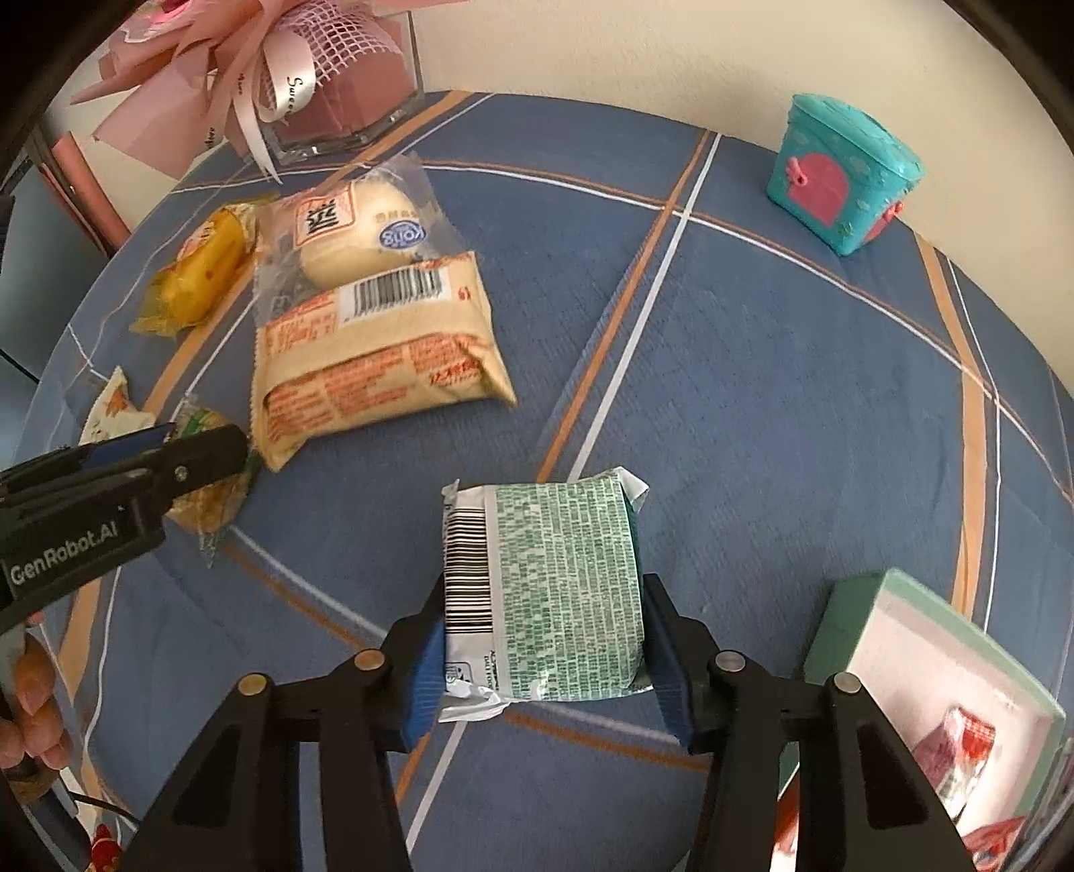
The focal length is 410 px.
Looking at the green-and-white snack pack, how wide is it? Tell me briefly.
Somewhere near 49 millimetres.
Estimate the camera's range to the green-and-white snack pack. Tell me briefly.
Depth: 101 millimetres.
